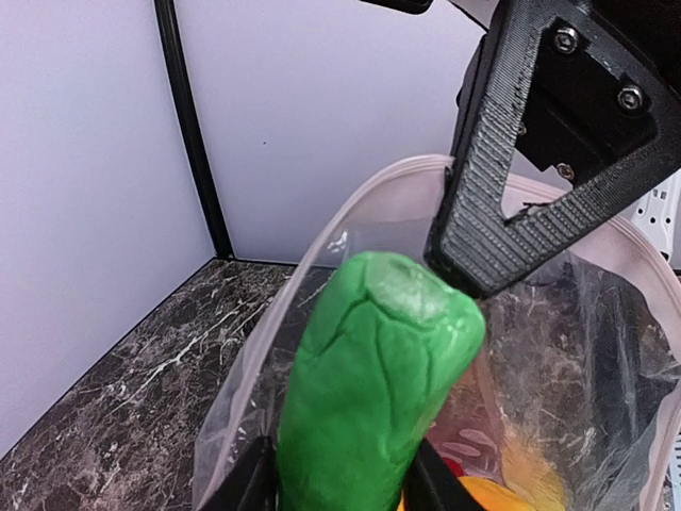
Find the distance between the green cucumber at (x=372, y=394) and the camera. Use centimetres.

5.7 cm

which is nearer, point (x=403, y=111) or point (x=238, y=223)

Point (x=403, y=111)

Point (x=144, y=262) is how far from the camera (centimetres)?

63.9 cm

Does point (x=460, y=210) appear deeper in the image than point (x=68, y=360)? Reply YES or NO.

NO

